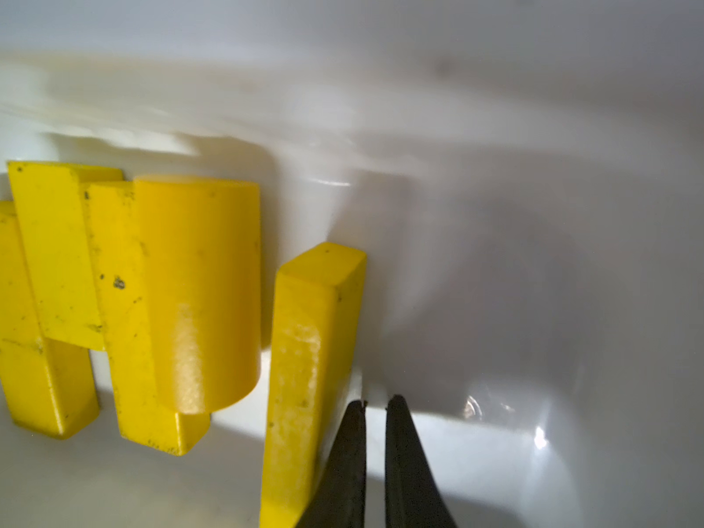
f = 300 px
[request] I need the actual distance from the yellow cylinder seen at column 199, row 292 to the yellow bar seen at column 313, row 342, not the on-screen one.
[A] 15 millimetres
[B] 7 millimetres
[C] 32 millimetres
[D] 4 millimetres
[reply] C
[request] i need the depth for the yellow cylinder seen at column 199, row 292
[A] 77 millimetres
[B] 26 millimetres
[C] 53 millimetres
[D] 37 millimetres
[reply] A
[request] Measure the straight-line distance from point column 537, row 476 to point column 388, row 234.
[A] 281 millimetres
[B] 51 millimetres
[C] 89 millimetres
[D] 158 millimetres
[reply] C
[request] How far is the yellow bar seen at column 313, row 342 from me, looking through this camera?
[A] 145 millimetres
[B] 33 millimetres
[C] 70 millimetres
[D] 16 millimetres
[reply] C
